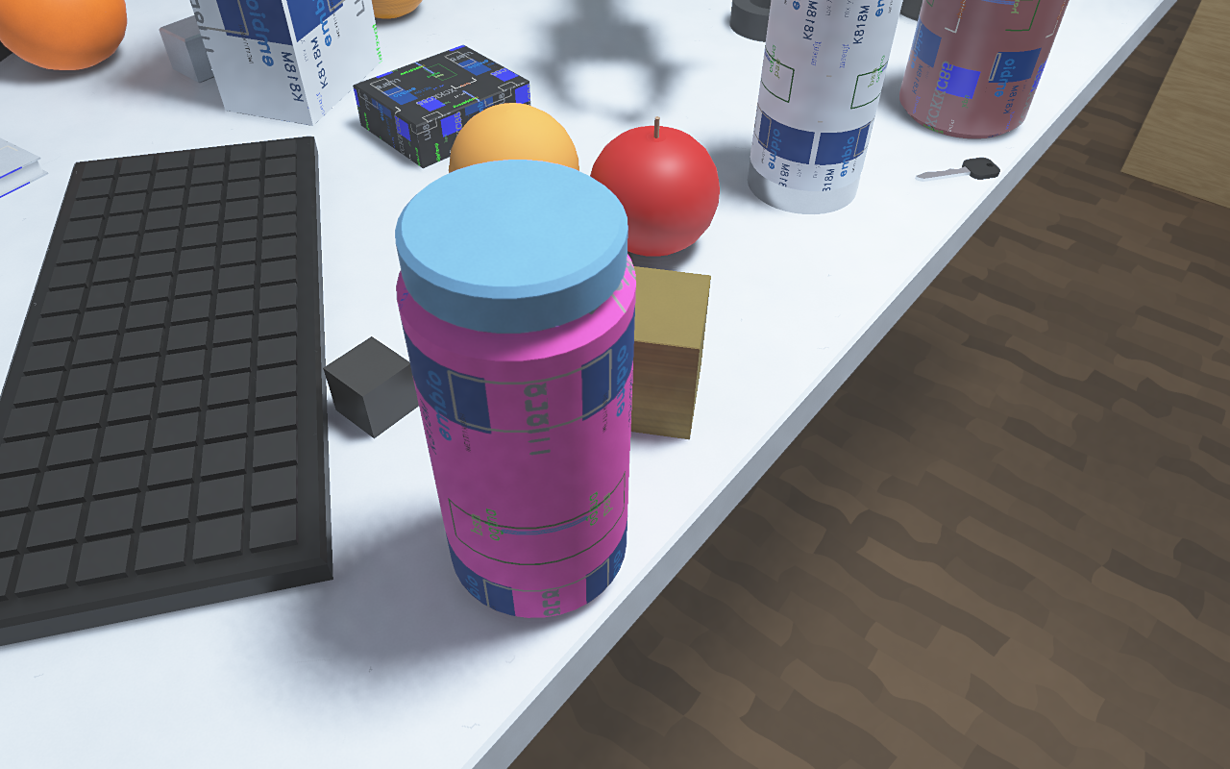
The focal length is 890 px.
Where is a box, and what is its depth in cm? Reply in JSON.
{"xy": [434, 101], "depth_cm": 52.0}
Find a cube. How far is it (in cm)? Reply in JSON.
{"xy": [372, 386], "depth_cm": 36.0}
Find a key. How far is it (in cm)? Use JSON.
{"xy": [969, 167], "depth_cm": 52.3}
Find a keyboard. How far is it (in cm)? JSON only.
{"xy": [169, 393], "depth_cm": 36.8}
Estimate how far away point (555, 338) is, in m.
0.224
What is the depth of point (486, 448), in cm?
24.7
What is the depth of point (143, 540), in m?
0.317
